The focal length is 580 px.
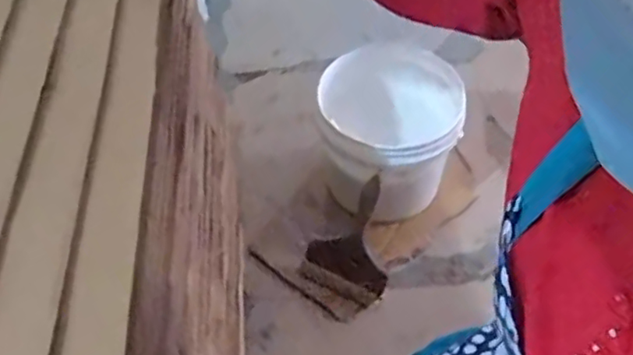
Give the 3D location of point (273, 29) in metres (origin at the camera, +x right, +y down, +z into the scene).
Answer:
(-0.092, -0.317, 1.244)

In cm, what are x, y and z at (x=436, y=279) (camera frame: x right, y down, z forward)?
(18.2, 15.5, 87.8)

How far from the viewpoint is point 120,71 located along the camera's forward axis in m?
0.434

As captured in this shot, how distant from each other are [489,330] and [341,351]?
33.1cm

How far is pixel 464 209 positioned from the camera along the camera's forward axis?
93.3 cm

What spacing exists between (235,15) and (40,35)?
0.834m

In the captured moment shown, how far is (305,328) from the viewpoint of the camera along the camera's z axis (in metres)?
0.861

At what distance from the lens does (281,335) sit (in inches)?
33.74

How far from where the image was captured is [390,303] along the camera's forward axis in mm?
865

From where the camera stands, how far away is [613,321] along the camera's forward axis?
250mm

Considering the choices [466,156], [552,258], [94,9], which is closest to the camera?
[552,258]

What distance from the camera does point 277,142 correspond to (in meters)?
1.086

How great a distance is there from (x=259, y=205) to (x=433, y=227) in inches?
11.79

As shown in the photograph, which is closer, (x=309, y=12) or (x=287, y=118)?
(x=287, y=118)

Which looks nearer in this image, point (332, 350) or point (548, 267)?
point (548, 267)

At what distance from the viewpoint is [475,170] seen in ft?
3.320

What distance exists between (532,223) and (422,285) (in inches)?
23.31

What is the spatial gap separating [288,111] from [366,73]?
11.41 inches

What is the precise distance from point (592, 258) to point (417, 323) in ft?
2.021

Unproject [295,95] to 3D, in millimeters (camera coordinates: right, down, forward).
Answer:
(-41, -162, 1144)

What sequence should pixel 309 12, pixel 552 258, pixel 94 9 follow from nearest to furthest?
1. pixel 552 258
2. pixel 94 9
3. pixel 309 12

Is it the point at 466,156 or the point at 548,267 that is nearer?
the point at 548,267

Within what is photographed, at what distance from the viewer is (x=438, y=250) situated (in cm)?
91.8
